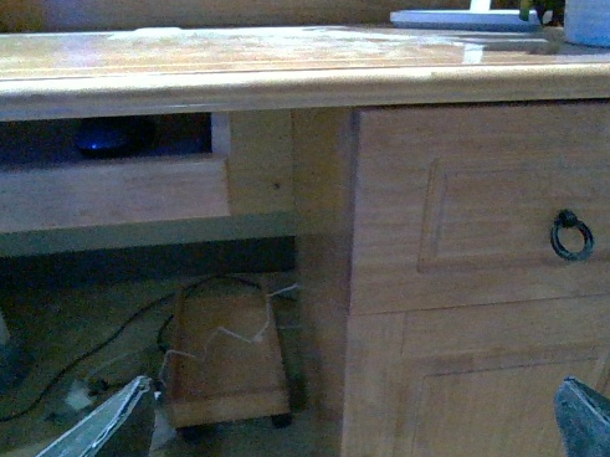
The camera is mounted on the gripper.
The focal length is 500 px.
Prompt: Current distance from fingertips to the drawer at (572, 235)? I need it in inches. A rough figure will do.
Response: ~18 in.

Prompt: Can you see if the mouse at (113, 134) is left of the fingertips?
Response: Yep.

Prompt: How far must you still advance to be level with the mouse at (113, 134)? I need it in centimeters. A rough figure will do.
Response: ~31 cm.

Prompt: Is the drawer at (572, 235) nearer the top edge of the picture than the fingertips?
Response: Yep.

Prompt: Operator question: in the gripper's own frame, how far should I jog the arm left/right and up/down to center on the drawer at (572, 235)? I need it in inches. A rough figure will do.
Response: Right 10 in, then down 5 in.

